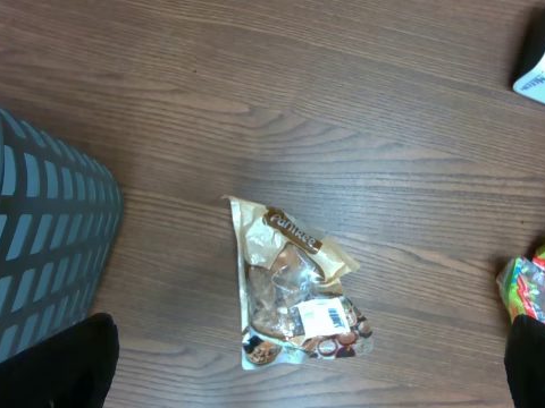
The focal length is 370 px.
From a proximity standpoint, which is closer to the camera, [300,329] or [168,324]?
[300,329]

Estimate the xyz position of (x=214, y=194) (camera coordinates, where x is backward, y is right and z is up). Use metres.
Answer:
(-0.429, -0.065, 0.011)

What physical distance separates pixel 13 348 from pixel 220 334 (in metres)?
0.21

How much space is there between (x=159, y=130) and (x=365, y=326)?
31.7cm

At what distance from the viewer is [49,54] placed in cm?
43.3

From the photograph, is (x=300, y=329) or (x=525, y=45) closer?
(x=300, y=329)

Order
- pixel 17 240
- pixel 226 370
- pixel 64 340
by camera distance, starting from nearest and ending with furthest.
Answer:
pixel 64 340 → pixel 17 240 → pixel 226 370

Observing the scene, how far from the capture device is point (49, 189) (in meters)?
0.25

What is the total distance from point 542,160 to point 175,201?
0.45 meters

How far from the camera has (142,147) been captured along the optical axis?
1.413ft

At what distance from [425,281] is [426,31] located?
0.30 meters

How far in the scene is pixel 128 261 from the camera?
429 mm

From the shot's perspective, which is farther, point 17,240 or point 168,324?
point 168,324

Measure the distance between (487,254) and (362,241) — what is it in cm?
15.8

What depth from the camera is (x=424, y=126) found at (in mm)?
431

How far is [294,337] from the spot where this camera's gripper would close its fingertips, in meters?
0.32

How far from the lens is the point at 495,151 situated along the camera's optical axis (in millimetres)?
430

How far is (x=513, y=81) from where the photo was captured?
0.43 m

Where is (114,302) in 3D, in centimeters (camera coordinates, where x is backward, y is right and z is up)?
(-42.8, -17.6, -11.0)

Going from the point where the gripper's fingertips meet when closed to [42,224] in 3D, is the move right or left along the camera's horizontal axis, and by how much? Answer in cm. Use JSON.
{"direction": "left", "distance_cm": 15.3}

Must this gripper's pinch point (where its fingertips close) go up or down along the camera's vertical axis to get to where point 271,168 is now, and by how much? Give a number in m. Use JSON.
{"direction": "up", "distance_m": 0.075}

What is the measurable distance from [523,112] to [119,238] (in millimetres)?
508

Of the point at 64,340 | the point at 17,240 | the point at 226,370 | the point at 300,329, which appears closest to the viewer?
the point at 64,340

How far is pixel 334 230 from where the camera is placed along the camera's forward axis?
0.43 m

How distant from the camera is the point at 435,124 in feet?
1.41

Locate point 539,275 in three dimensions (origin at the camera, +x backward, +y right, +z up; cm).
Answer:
(-38.5, 30.1, -8.1)

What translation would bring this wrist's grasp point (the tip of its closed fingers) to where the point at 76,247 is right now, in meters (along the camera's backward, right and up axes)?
(-0.221, -0.167, -0.002)
